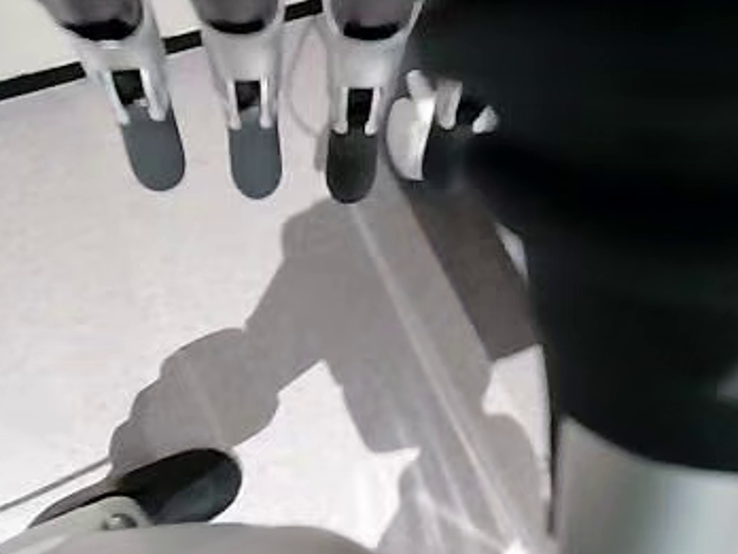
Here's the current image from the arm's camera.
<question>Say the depth of the point at (437, 310). Answer in inches.</question>
<answer>Depth: 27.7 inches.</answer>
<question>Say the depth of the point at (79, 489). Answer in inches.</question>
<answer>Depth: 21.5 inches.</answer>
<question>Say the depth of the point at (166, 370). Answer in inches.</question>
<answer>Depth: 23.8 inches.</answer>
<question>Say the depth of the point at (104, 238). Answer in inches.</question>
<answer>Depth: 24.7 inches.</answer>
<question>Say the depth of the point at (440, 349). Answer in inches.</question>
<answer>Depth: 27.2 inches.</answer>
<question>Say the depth of the point at (465, 540). Answer in inches.</question>
<answer>Depth: 25.0 inches.</answer>
<question>At what distance from the camera does the point at (389, 419) appear? Answer in inches.</question>
<answer>It's about 25.7 inches away.</answer>
<question>The point at (437, 310) from the point at (104, 238), distance? Answer in inches.</question>
<answer>Estimated: 13.5 inches.</answer>
